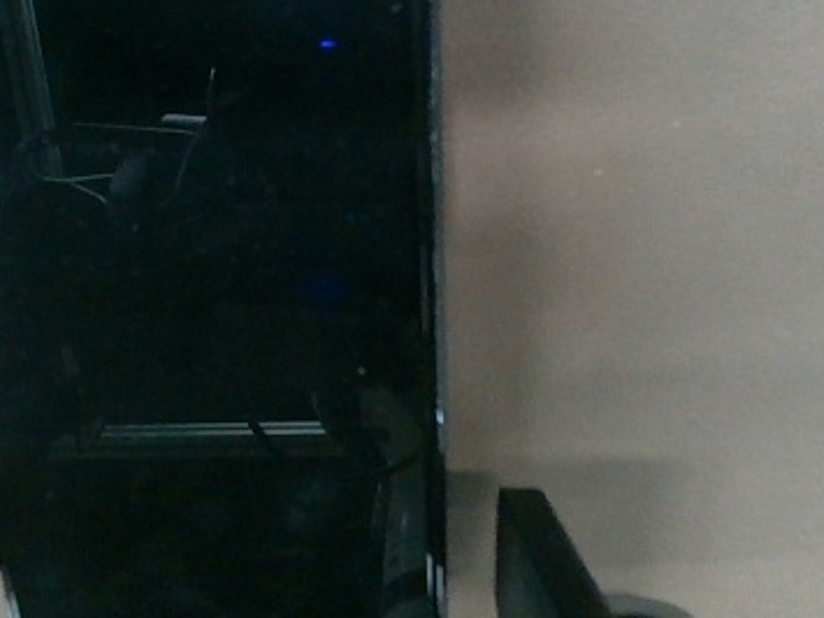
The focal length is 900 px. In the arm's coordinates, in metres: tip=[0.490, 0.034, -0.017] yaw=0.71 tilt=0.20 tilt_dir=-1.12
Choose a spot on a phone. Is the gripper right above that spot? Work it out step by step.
Phone: pixel (177, 221)
Going straight down, the gripper lands at: (241, 507)
Offset right in the image ≈ -0.004 m
Offset up in the image ≈ 0.064 m
Image right, in the arm's axes = (cos(yaw), sin(yaw)) = (cos(0.71), sin(0.71)) = (0.758, 0.652)
Image up, in the arm's axes = (-sin(yaw), cos(yaw)) = (-0.652, 0.758)
Move = offset right × image right + offset up × image up = -0.004 × (0.758, 0.652) + 0.064 × (-0.652, 0.758) = (-0.045, 0.046) m
Target = tip + move = (0.490, 0.034) + (-0.045, 0.046) = (0.445, 0.080) m
Length of the move = √((-0.045)² + 0.046²) = 0.064 m
Lined up (within 0.02 m)? 0.064 ≥ 0.02, so no
